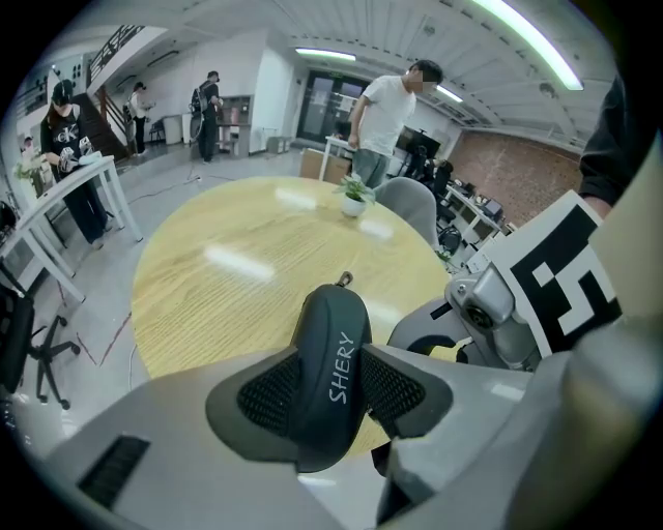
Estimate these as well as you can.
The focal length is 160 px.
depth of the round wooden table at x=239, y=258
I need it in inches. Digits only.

7.8

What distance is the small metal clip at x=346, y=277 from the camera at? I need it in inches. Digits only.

8.3

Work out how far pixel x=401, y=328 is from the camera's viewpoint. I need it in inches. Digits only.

4.3

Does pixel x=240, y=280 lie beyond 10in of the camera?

No

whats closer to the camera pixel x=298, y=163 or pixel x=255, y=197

pixel x=255, y=197

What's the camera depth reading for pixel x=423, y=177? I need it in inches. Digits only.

108.4

